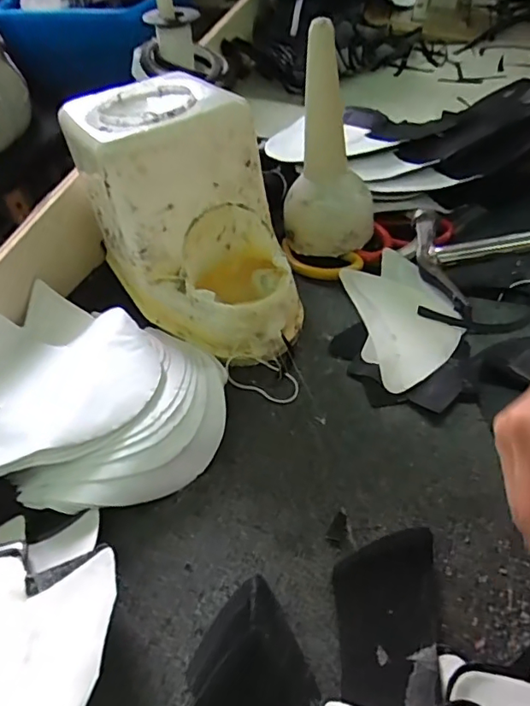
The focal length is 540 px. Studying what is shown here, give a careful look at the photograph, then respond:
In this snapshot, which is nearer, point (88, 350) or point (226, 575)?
point (226, 575)

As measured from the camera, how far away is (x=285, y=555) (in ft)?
1.11

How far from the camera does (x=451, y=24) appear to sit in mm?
902

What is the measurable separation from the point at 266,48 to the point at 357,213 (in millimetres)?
494

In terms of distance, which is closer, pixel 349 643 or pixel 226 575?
pixel 349 643

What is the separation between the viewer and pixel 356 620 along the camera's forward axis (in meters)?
0.30

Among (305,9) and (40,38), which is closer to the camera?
(305,9)

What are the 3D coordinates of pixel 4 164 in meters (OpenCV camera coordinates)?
(-0.705, -0.510, 1.464)

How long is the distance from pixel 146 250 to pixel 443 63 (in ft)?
2.13

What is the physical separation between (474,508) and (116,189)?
34.7cm

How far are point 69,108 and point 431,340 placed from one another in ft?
1.25

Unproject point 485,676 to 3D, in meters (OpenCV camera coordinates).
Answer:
(0.110, 0.161, 0.268)

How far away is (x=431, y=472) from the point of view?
1.216ft

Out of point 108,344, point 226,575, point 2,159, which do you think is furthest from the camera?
point 2,159

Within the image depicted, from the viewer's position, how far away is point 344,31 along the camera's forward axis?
0.79 meters

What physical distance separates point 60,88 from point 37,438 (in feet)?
5.65

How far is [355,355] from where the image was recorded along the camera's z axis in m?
0.45

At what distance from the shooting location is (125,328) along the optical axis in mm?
446

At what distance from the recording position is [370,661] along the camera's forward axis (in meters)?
0.28

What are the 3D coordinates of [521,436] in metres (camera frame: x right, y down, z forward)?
(0.116, 0.038, 0.244)

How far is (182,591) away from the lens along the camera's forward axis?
0.33 metres

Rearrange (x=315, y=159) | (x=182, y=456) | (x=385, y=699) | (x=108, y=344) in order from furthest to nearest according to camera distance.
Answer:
(x=315, y=159) > (x=108, y=344) > (x=182, y=456) > (x=385, y=699)

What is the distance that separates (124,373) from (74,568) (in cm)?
14.2
